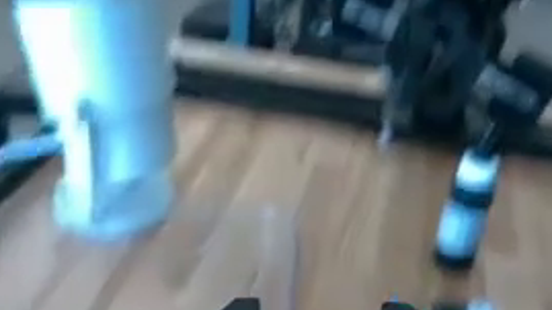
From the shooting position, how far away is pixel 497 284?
1.738 ft

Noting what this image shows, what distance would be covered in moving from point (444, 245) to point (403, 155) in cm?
20.4

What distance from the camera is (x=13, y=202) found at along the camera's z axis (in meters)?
0.576

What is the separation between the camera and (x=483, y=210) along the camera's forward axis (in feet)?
1.678

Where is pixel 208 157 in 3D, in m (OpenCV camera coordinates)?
(-0.069, 0.003, 0.677)

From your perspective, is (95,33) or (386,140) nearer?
(95,33)

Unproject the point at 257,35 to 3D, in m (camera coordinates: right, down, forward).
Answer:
(-0.056, -0.353, 2.044)

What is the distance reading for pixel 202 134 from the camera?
72.3cm

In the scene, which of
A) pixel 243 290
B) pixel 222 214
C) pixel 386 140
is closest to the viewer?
pixel 243 290

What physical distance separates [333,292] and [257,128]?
0.951 ft

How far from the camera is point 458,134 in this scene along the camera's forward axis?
749mm

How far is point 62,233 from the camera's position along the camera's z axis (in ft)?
1.779

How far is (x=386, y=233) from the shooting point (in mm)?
584

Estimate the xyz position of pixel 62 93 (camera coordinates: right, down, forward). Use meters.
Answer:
(-0.155, -0.044, 0.486)

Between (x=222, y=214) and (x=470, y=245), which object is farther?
(x=222, y=214)

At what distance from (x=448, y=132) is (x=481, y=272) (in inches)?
9.52

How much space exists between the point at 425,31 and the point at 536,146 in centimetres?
28.6

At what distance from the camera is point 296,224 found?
0.581 m

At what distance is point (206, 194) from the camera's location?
0.615 meters

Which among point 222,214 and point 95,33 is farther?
point 222,214

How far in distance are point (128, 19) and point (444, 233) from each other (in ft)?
0.949

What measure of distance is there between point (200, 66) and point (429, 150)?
308 mm

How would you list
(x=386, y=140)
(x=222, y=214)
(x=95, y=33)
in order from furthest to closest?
1. (x=386, y=140)
2. (x=222, y=214)
3. (x=95, y=33)
